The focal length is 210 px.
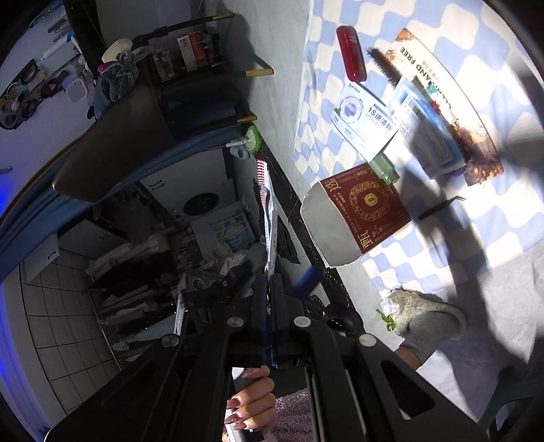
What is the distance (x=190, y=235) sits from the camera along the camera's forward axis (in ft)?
7.88

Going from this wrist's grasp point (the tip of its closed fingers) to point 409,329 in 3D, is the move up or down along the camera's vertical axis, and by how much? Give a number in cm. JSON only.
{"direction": "down", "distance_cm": 17.5}

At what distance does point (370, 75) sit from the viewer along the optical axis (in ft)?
0.85

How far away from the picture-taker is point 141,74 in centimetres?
43.4

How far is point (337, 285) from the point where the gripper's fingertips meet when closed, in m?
0.79

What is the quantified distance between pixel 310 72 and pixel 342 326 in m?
0.89

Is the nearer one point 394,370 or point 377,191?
point 394,370

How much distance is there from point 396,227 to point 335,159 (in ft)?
0.85

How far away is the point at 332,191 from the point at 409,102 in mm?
198

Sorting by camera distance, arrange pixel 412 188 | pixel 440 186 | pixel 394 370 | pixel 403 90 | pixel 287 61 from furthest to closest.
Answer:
1. pixel 287 61
2. pixel 412 188
3. pixel 440 186
4. pixel 403 90
5. pixel 394 370

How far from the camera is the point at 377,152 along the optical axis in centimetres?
32.8

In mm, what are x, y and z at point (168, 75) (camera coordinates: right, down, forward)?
(-557, -869, 853)

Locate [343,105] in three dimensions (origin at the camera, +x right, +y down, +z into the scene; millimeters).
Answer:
(156, -250, 351)

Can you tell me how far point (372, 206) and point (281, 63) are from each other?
0.51 m

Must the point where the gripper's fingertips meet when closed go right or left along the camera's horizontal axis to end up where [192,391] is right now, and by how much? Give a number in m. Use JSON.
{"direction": "left", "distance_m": 0.021}

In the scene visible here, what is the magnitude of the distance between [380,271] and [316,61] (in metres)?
0.55

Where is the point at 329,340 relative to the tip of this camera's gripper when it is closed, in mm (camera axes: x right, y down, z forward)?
(21, 3, -66)

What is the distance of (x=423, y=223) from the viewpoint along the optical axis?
1.022ft

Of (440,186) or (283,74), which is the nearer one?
(440,186)

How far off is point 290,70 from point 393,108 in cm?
36.3

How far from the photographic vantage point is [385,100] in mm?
272

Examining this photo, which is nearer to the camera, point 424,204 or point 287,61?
point 424,204

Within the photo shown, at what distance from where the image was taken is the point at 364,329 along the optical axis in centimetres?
70.8

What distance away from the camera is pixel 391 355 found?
53 mm

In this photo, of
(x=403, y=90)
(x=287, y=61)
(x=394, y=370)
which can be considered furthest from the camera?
(x=287, y=61)

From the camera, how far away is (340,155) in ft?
1.58

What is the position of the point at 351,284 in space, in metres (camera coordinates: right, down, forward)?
(0.306, 0.200, 0.694)
